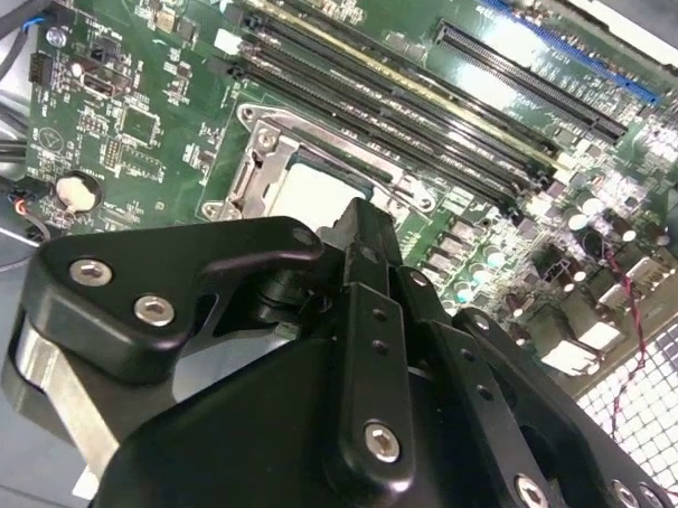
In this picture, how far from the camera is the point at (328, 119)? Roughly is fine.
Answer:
0.20 m.
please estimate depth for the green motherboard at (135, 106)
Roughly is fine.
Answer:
0.21 m.
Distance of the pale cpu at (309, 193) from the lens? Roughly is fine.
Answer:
0.21 m.
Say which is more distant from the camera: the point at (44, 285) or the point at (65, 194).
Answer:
The point at (65, 194).
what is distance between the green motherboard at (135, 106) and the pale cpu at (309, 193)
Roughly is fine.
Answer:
0.09 m.
